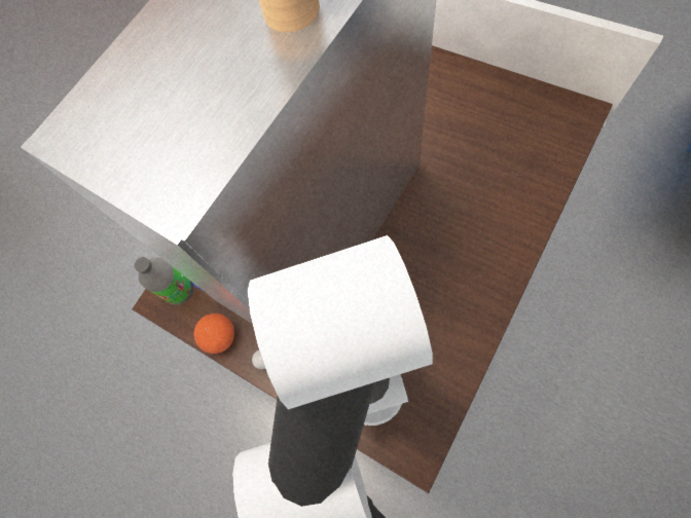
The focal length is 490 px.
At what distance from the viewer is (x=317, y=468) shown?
38.7cm

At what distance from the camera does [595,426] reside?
1.53m

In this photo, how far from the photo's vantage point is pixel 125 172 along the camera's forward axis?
0.46m

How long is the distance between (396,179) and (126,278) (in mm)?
1286

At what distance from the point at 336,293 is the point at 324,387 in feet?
0.21

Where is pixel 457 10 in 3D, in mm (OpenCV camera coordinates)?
(246, -551, 1104)

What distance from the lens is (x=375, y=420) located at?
90.5 cm

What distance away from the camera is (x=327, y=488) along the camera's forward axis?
1.331ft

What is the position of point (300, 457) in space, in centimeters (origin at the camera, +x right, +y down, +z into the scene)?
(-3.6, 15.7, 38.4)

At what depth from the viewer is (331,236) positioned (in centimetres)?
80.3

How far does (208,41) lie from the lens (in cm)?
50.8

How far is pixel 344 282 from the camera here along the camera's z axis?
1.041 feet

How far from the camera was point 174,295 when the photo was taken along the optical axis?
1.00 metres

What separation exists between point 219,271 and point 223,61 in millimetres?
220

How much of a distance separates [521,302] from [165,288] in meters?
1.19

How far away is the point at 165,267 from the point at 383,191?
45.3 centimetres

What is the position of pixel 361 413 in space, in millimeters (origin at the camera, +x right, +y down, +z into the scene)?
(12, 118, 373)

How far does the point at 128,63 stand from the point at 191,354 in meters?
1.36
